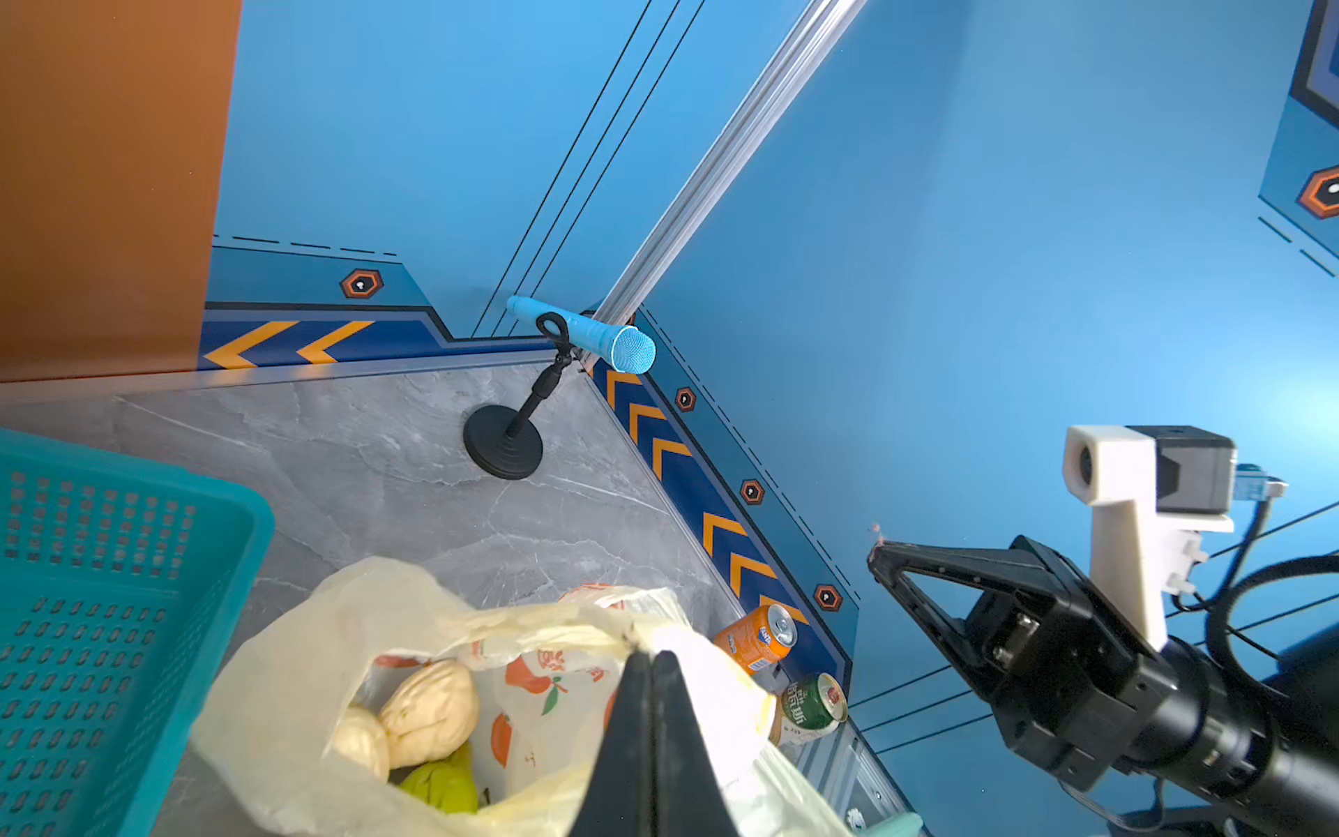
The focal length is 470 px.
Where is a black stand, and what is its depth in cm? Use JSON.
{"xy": [504, 443], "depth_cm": 66.6}
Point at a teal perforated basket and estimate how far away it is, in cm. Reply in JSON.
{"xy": [137, 542], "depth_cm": 34.3}
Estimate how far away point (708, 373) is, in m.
0.864
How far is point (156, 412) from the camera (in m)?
0.439
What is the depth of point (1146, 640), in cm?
20.5
